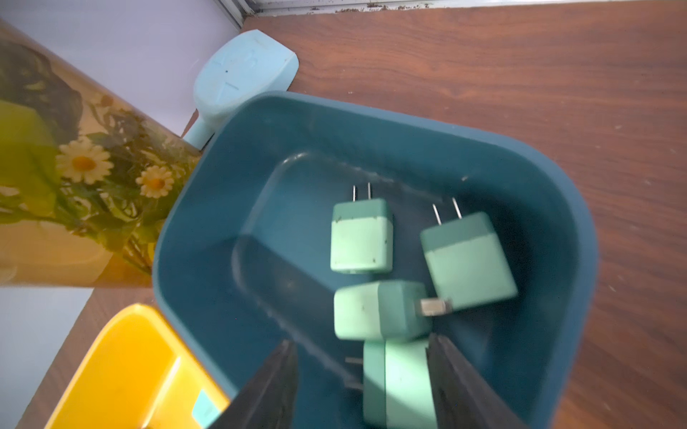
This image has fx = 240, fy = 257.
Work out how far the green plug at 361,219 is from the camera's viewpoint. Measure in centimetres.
The depth is 17.7 centimetres.

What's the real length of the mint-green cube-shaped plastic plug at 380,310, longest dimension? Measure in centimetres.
I'd say 5.7 centimetres.

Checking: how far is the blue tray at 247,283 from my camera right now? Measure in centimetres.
Roughly 22.7 centimetres.

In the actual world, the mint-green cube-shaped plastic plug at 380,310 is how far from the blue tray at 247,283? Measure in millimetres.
Looks like 151 millimetres.

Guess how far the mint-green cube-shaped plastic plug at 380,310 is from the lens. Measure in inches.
I'd estimate 5.2 inches.

